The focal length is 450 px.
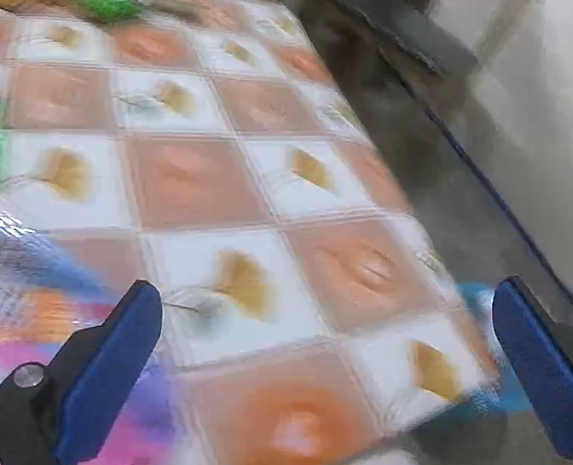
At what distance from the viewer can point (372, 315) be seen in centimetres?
29.3

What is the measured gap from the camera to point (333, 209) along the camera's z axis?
1.148ft

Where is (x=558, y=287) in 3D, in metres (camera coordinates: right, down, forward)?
(0.856, 0.204, 1.216)

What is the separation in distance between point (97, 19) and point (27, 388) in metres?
0.455

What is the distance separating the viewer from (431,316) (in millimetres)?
309

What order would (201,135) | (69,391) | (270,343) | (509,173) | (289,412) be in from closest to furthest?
(69,391) → (289,412) → (270,343) → (201,135) → (509,173)

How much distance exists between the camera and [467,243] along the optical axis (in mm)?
1198

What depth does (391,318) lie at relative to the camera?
0.296m

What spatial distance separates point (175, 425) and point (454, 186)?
1346 mm

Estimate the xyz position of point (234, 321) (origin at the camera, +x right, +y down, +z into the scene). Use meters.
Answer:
(-0.031, 0.052, 0.254)

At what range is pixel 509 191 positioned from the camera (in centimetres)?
137.9

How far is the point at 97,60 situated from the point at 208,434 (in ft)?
1.107

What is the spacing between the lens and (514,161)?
1.350 m

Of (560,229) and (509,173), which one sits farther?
(509,173)

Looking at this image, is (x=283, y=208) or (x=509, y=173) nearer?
(x=283, y=208)

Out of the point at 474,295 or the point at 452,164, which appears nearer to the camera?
the point at 474,295

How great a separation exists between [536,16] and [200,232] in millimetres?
1485

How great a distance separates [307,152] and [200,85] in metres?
0.123

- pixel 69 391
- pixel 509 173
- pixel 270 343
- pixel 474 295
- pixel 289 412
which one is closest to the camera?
pixel 69 391

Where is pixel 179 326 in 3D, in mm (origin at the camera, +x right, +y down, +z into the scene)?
(-60, 54, 240)

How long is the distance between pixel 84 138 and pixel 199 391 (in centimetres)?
20.2

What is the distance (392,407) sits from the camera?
24.9cm

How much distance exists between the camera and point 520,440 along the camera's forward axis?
0.800 metres
